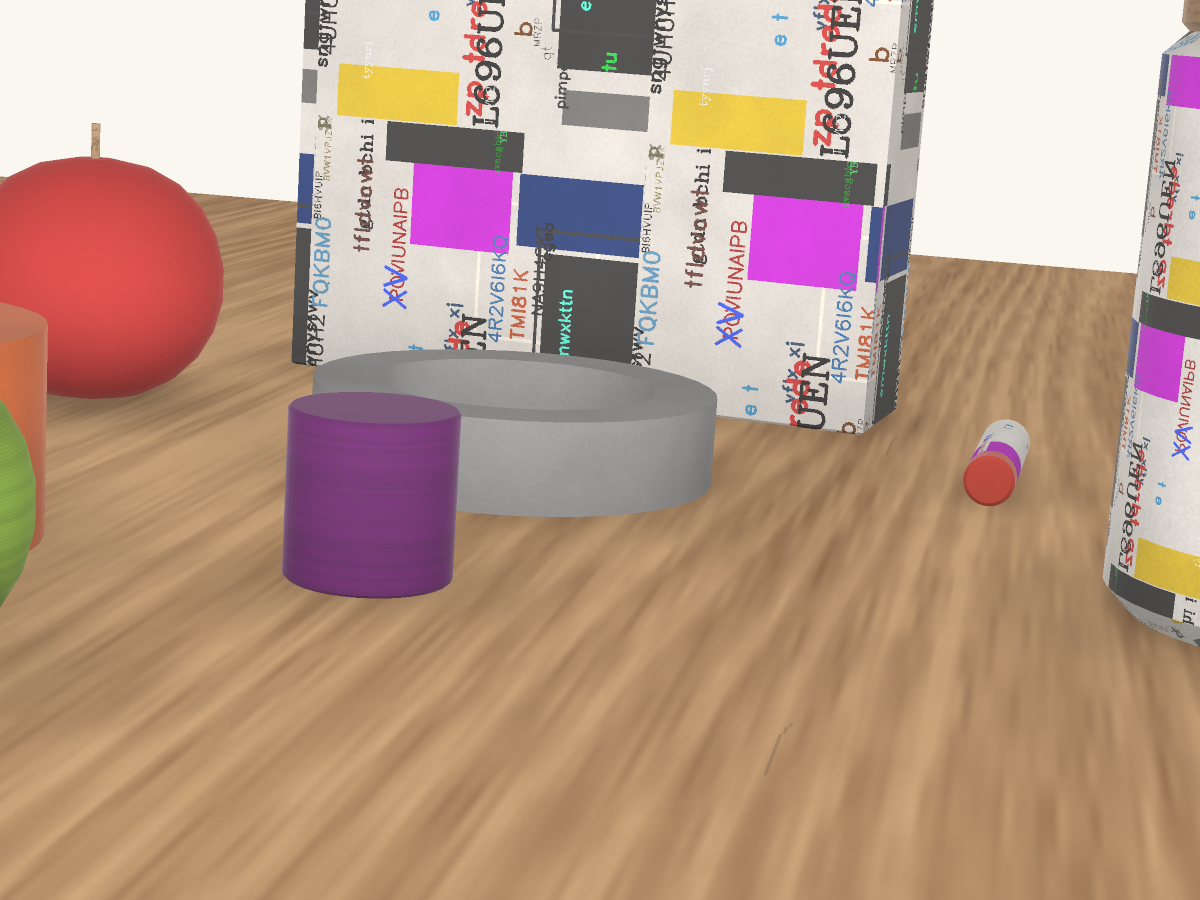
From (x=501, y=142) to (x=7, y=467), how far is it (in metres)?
0.343

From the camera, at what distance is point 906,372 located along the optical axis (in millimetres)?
819

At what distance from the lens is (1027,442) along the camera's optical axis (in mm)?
647

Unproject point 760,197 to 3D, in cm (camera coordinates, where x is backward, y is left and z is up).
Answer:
(-68.8, -4.9, 7.8)

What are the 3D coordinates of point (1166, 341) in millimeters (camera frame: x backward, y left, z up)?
(-472, -120, 23)

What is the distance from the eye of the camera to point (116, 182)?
64.1 centimetres

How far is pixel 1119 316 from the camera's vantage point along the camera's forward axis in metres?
1.022

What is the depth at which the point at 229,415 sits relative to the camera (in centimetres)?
65.6

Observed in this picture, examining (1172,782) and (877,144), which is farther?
(877,144)

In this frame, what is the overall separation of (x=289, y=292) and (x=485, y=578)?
44.9 centimetres

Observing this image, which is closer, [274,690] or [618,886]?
[618,886]

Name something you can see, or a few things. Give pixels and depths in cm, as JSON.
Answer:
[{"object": "cylinder", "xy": [370, 494], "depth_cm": 46.6}]

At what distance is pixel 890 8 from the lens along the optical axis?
66.5cm

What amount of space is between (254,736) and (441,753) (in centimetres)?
3.2

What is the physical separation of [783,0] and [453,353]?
0.490 ft

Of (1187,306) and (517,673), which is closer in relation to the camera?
(517,673)

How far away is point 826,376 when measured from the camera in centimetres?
69.1

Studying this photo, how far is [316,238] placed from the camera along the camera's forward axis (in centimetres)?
74.0
